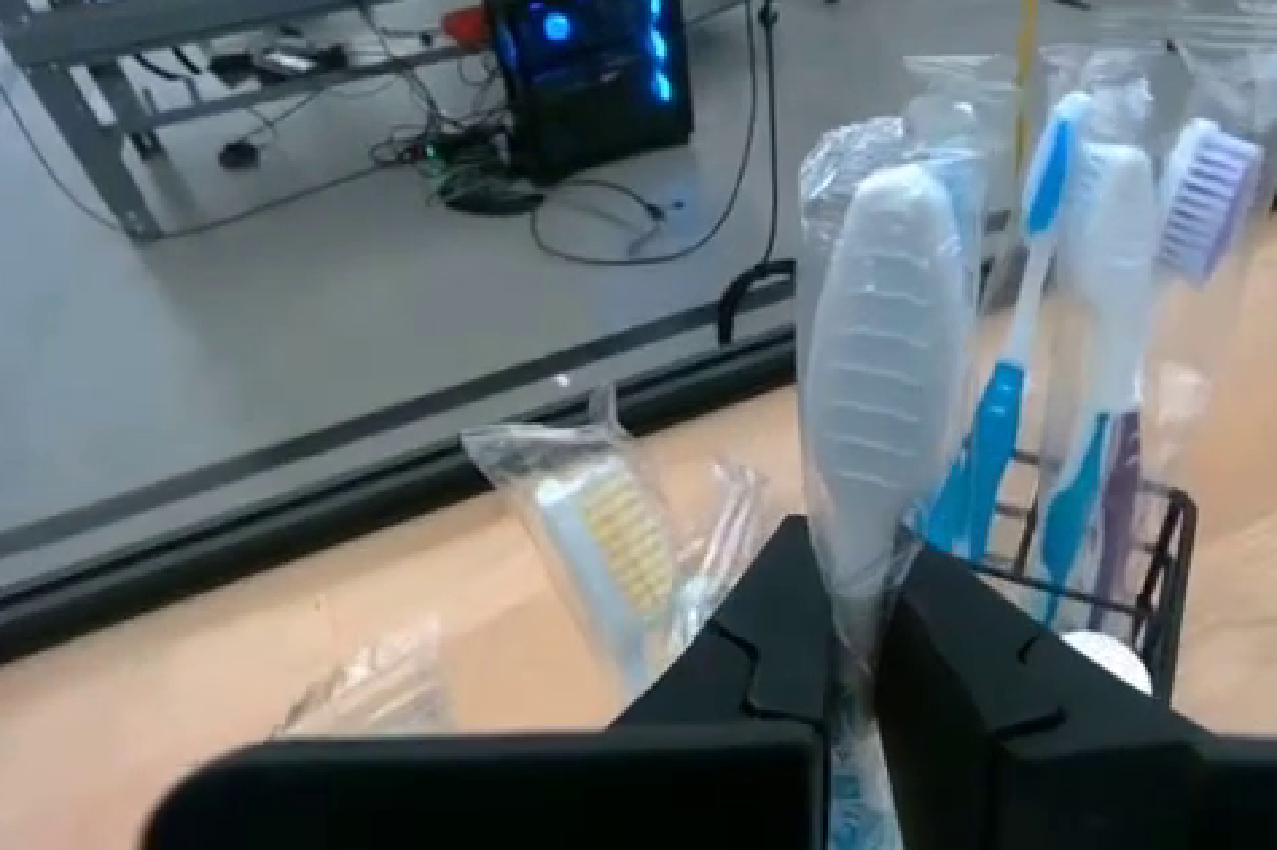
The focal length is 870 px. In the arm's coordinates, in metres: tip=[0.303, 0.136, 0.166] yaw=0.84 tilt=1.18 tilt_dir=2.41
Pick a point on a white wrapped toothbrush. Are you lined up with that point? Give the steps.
White wrapped toothbrush: pixel (867, 340)
Spot straight below the gripper: (845, 550)
Offset right in the image: about 0.000 m
Offset up in the image: about -0.006 m, ignoring height (the point only appears above the landing spot because of the viewpoint)
Image right, in the arm's axes = (cos(yaw), sin(yaw)) = (cos(0.84), sin(0.84)) = (0.667, 0.745)
Image up, in the arm's axes = (-sin(yaw), cos(yaw)) = (-0.745, 0.667)
Move = offset right * image right + offset up * image up = 0.000 * (0.667, 0.745) + (-0.006) * (-0.745, 0.667) = (0.004, -0.004) m
New position = tip + move = (0.303, 0.136) + (0.004, -0.004) = (0.307, 0.132) m
Distance to move = sqrt(0.004^2 + (-0.004)^2) = 0.006 m
Lined up (within 0.02 m)? 0.006 < 0.02, so yes
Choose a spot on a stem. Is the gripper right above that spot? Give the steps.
Stem: pixel (858, 574)
Spot straight below the gripper: (845, 550)
Offset right in the image: about -0.001 m
Offset up in the image: about -0.017 m
Image right, in the arm's axes = (cos(yaw), sin(yaw)) = (cos(0.84), sin(0.84)) = (0.667, 0.745)
Image up, in the arm's axes = (-sin(yaw), cos(yaw)) = (-0.745, 0.667)
Move = offset right * image right + offset up * image up = -0.001 * (0.667, 0.745) + (-0.017) * (-0.745, 0.667) = (0.012, -0.012) m
New position = tip + move = (0.303, 0.136) + (0.012, -0.012) = (0.315, 0.124) m
Distance to move = sqrt(0.012^2 + (-0.012)^2) = 0.017 m
Lined up (within 0.02 m)? 0.017 < 0.02, so yes
